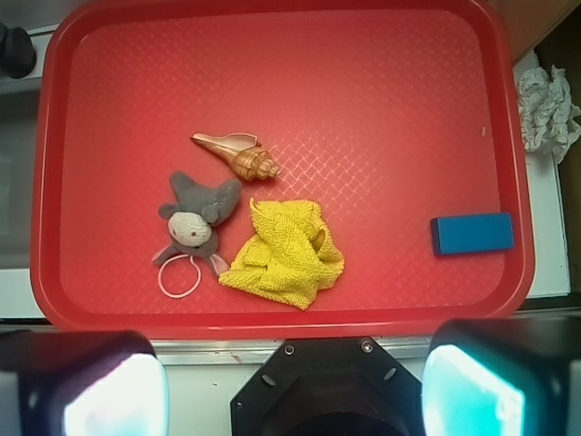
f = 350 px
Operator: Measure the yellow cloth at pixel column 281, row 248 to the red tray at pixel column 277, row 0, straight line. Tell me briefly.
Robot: About 21.7 cm, straight-line.
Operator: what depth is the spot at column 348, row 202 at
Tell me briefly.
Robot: I'd estimate 28.4 cm.
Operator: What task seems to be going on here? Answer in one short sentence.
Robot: A robot or hand-held gripper seems to be positioned over a tray of small objects, perhaps to pick one up.
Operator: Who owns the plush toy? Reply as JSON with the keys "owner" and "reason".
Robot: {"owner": null, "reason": "The photo doesn't show who owns the toy, so I can't tell."}
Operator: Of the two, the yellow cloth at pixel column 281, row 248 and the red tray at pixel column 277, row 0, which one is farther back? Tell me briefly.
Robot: The red tray is deeper.
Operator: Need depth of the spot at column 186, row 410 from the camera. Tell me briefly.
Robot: Roughly 27.0 cm.
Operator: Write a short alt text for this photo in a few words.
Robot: Assorted small items on a red tray
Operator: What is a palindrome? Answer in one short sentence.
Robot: A palindrome is a word or phrase that reads the same forwards and backwards, such as "level".
